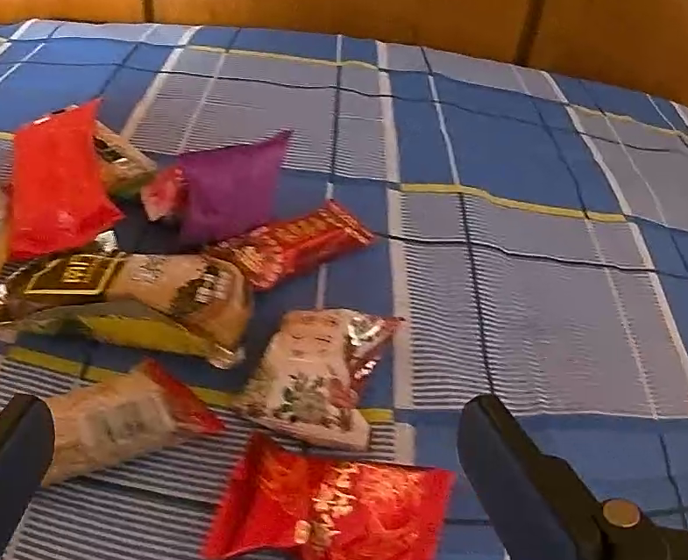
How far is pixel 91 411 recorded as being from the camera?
165 mm

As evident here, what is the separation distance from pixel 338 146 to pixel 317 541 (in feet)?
0.815

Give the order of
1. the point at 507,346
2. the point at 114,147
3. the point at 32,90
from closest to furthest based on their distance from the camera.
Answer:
the point at 507,346
the point at 114,147
the point at 32,90

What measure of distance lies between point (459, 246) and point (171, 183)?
15.6 centimetres

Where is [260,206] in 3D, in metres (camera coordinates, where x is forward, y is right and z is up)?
(0.246, -0.038, 0.034)

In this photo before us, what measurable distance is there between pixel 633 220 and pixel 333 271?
224mm

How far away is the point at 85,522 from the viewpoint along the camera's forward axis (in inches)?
6.25

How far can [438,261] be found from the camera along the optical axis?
28.2 centimetres

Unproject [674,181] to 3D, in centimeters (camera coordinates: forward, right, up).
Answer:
(38.7, 28.1, 7.5)

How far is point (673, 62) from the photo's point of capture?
496mm

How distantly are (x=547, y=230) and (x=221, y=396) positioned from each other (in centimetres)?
21.7

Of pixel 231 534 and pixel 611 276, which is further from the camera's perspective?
pixel 611 276

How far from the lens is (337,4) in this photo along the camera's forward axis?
0.471 meters

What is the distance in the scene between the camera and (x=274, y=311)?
242 millimetres

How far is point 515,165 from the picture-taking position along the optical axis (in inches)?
14.06

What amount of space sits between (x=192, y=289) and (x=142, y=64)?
270 mm

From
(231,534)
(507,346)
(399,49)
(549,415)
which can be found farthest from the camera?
(399,49)

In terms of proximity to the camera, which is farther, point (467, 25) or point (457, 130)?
point (467, 25)

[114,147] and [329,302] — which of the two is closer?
[329,302]

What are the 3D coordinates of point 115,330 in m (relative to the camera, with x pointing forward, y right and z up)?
(0.202, -0.091, -0.021)

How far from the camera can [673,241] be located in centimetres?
33.1

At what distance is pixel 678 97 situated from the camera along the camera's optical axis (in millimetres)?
526

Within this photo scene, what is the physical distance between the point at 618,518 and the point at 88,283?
0.620ft
